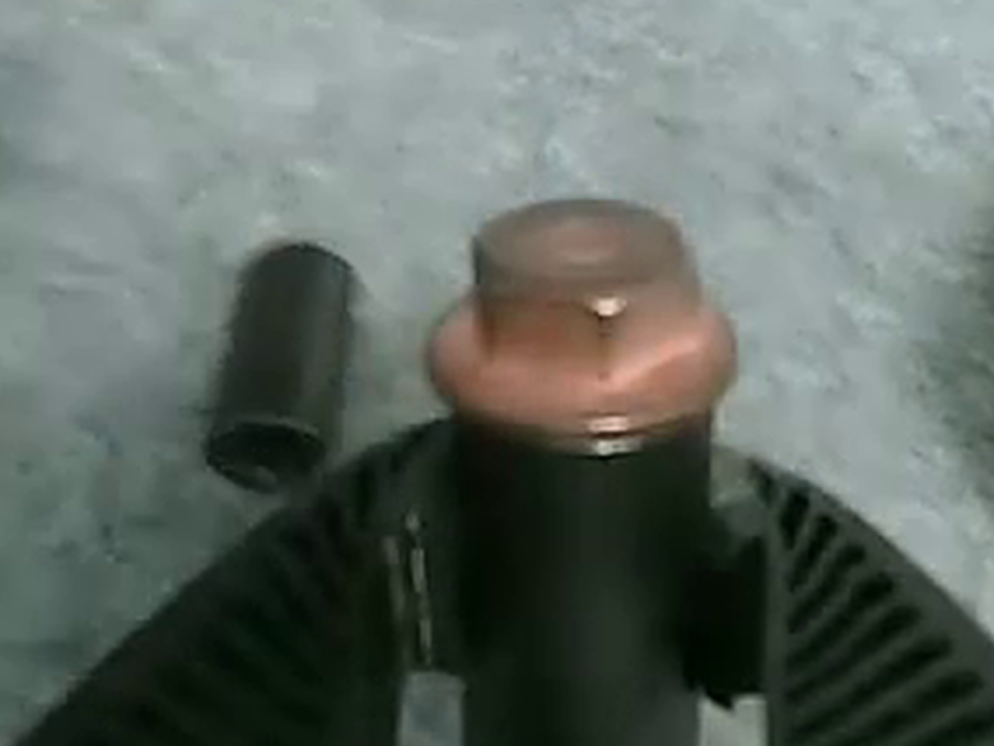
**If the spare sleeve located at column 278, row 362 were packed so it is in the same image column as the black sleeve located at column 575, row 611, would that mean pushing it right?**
Yes.

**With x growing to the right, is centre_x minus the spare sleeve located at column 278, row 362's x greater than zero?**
Yes.

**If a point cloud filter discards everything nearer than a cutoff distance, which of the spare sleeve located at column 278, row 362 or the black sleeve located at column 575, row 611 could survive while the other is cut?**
The spare sleeve.

